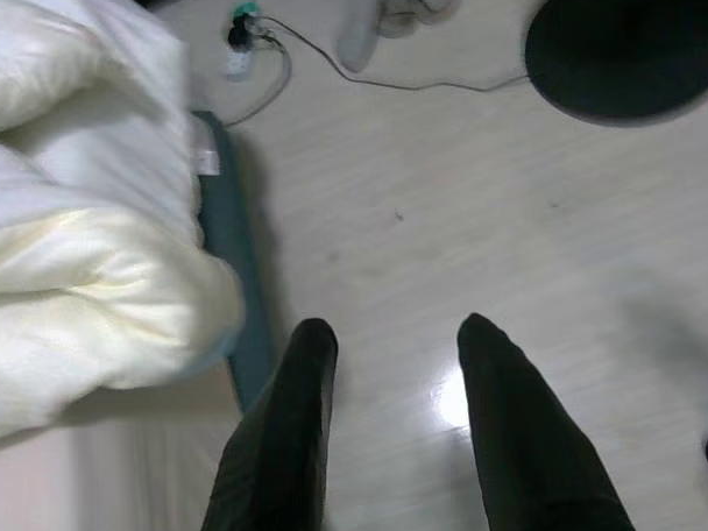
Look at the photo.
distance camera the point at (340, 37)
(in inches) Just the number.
39.6
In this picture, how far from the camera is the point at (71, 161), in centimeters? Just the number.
45.3
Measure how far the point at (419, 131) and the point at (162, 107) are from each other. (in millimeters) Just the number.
509
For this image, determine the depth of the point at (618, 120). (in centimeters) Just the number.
83.6
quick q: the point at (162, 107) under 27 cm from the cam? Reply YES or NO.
NO
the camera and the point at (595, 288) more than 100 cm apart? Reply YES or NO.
NO
